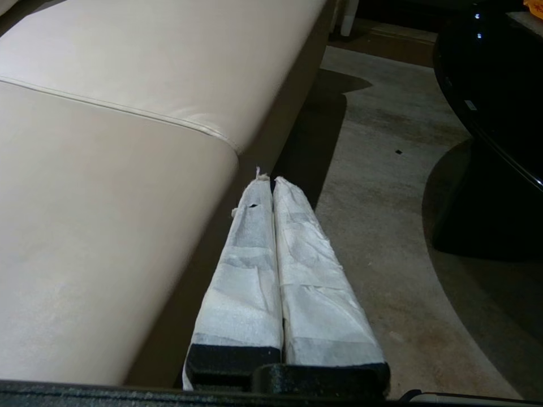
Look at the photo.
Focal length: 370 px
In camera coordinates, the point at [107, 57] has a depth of 57.9 centimetres.
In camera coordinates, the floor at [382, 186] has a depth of 106.5 centimetres.
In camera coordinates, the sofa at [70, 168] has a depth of 40.0 centimetres.
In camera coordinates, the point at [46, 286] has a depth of 30.1 centimetres.
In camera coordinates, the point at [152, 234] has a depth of 35.6 centimetres.
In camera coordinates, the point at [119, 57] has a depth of 58.2 centimetres.
